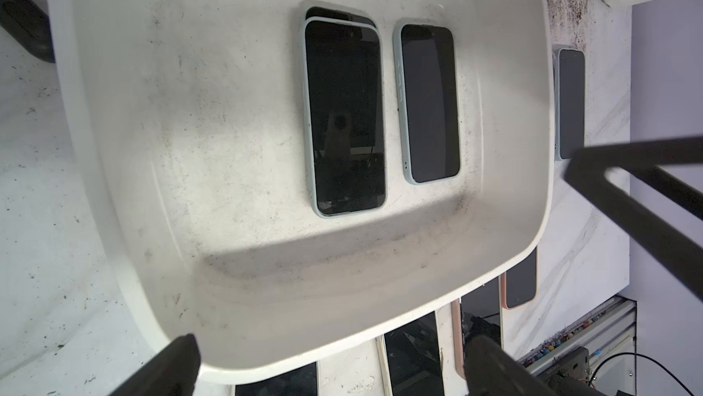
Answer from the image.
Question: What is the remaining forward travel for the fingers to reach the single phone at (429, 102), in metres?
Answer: The along-axis distance from the fingertips to the single phone at (429, 102) works out to 0.241 metres.

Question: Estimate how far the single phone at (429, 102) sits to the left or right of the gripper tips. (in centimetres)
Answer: With respect to the gripper tips, the lateral displacement of the single phone at (429, 102) is 9.9 centimetres right.

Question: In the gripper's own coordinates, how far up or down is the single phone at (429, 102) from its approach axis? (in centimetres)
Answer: The up/down move of the end effector in its own frame that lines it up with the single phone at (429, 102) is 3.7 centimetres up.

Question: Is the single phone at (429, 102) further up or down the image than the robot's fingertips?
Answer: The single phone at (429, 102) is further up in the image.

